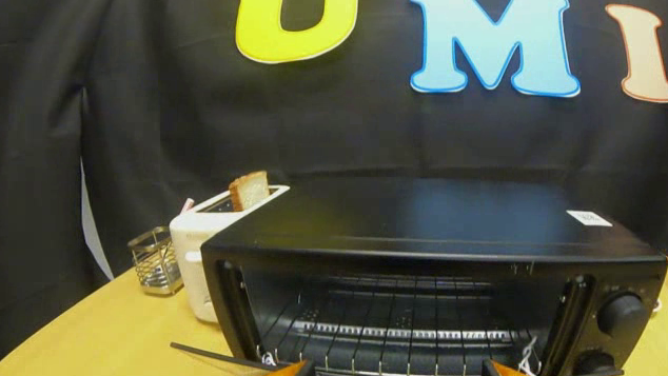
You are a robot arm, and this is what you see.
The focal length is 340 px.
Depth comparison of the point at (445,58) and the point at (220,261): the farther is the point at (445,58).
In camera coordinates, the point at (573,374) has a depth of 18 centimeters.
Seen from the camera, of the point at (178,54) and the point at (604,246) the further one is the point at (178,54).
Looking through the camera, the point at (479,146) is about 64 centimeters away.
The distance between the lens and the point at (510,131) is 62 centimeters.
Straight-line distance, the point at (510,131) to the point at (479,146): 7 centimeters.
